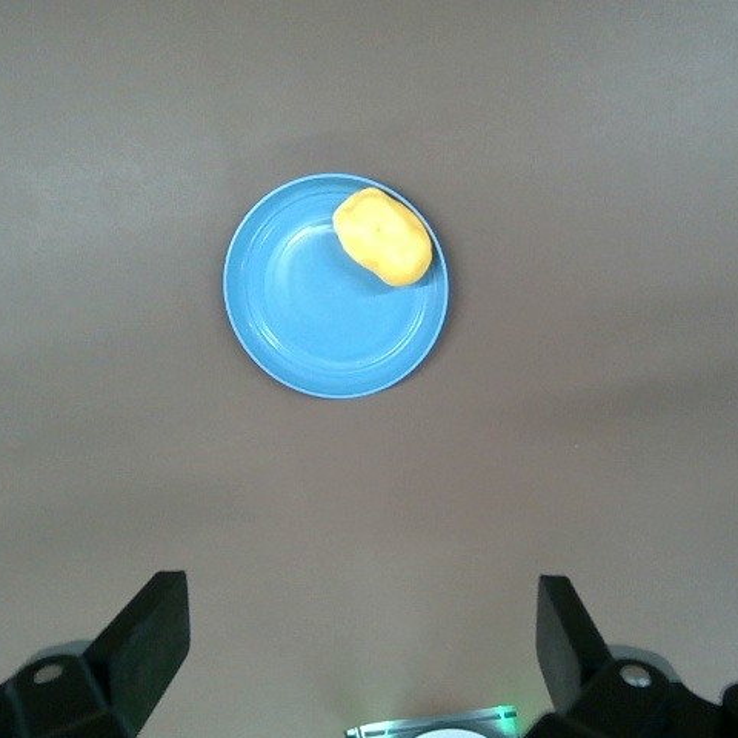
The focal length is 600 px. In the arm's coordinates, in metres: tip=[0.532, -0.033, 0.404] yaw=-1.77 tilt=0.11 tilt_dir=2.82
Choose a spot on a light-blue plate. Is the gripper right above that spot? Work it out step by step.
Light-blue plate: pixel (337, 334)
Spot straight below the gripper: (398, 337)
Error right in the image ≈ -0.057 m
Error up in the image ≈ 0.003 m
Image right, in the arm's axes = (cos(yaw), sin(yaw)) = (cos(-1.77), sin(-1.77)) = (-0.198, -0.980)
Image up, in the arm's axes = (-sin(yaw), cos(yaw)) = (0.980, -0.198)
Move = error right × image right + error up × image up = -0.057 × (-0.198, -0.980) + 0.003 × (0.980, -0.198) = (0.014, 0.055) m
Target = tip + move = (0.532, -0.033) + (0.014, 0.055) = (0.546, 0.022) m
Length of the move = √(0.014² + 0.055²) = 0.057 m
Lined up (within 0.02 m)? 0.057 ≥ 0.02, so no
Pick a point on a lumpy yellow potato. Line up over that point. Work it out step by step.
Lumpy yellow potato: pixel (378, 229)
Spot straight below the gripper: (398, 337)
Error right in the image ≈ -0.014 m
Error up in the image ≈ 0.097 m
Image right, in the arm's axes = (cos(yaw), sin(yaw)) = (cos(-1.77), sin(-1.77)) = (-0.198, -0.980)
Image up, in the arm's axes = (-sin(yaw), cos(yaw)) = (0.980, -0.198)
Move = error right × image right + error up × image up = -0.014 × (-0.198, -0.980) + 0.097 × (0.980, -0.198) = (0.098, -0.005) m
Target = tip + move = (0.532, -0.033) + (0.098, -0.005) = (0.630, -0.038) m
Length of the move = √(0.098² + (-0.005)²) = 0.098 m
Lined up to begin with (within 0.02 m)? 0.098 ≥ 0.02, so no
